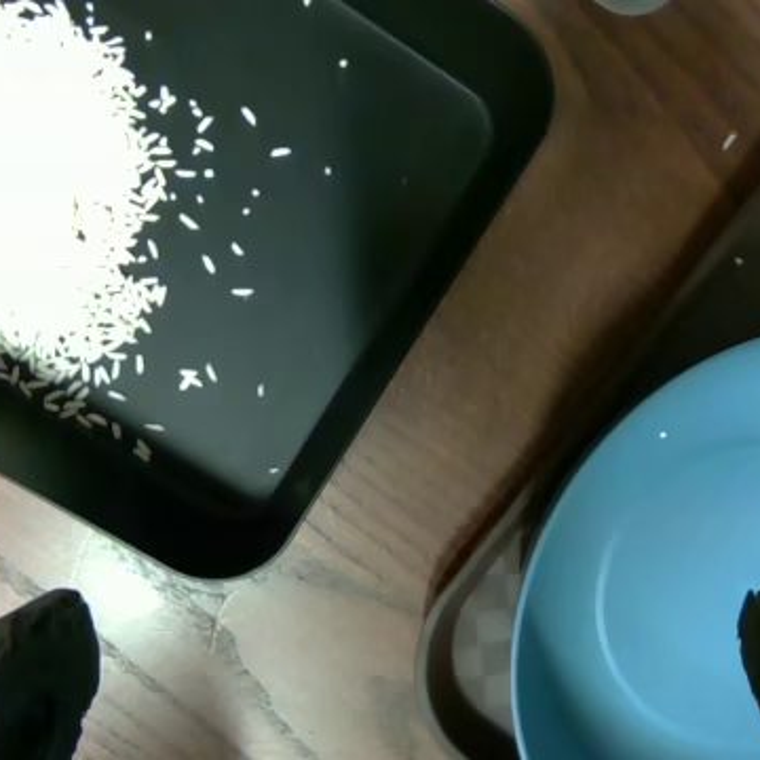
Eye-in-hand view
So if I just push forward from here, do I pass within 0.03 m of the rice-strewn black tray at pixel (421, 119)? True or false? False.
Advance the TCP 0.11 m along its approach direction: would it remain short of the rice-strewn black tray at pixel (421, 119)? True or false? True.
